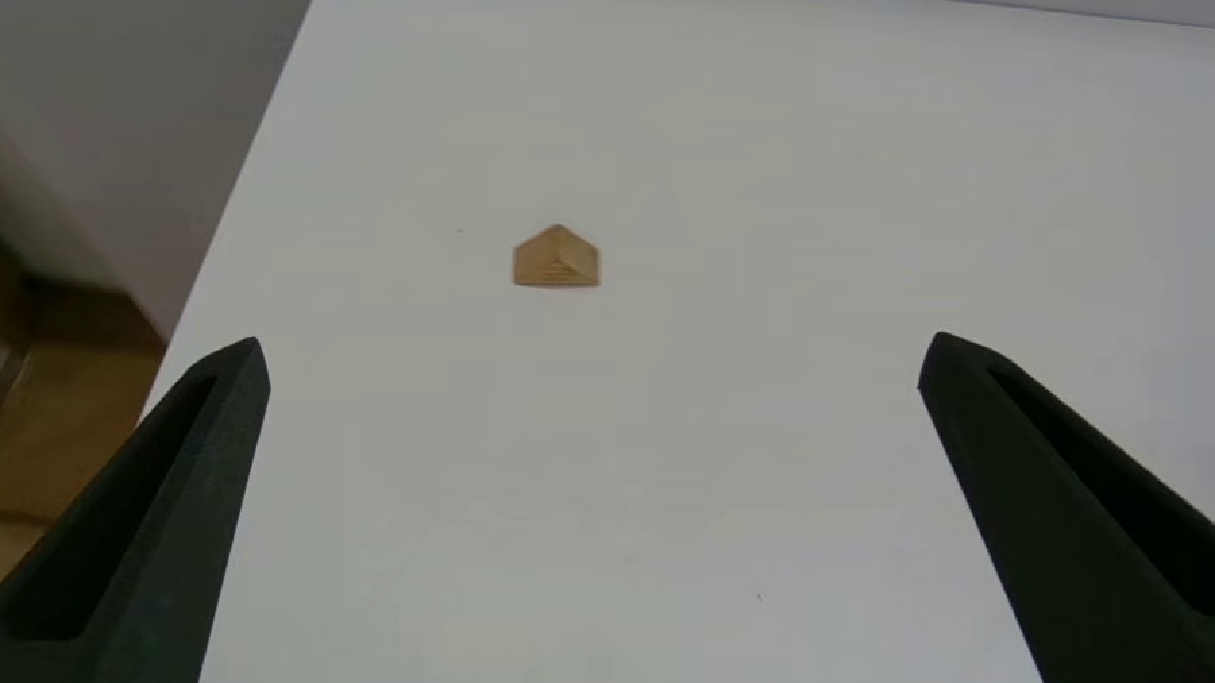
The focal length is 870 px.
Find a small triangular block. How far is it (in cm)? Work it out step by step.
Position in the image: (558, 255)
Endpoints: (515, 255), (597, 255)
Apparent size = 597 - 515 = 82 px
Real size ≈ 4.6 cm
Depth = focal length · real size / apparent size = 870 · 4.6 / 82 = 48.8 cm
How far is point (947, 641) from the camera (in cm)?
39.9
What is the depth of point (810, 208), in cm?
51.0
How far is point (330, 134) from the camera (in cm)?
53.6
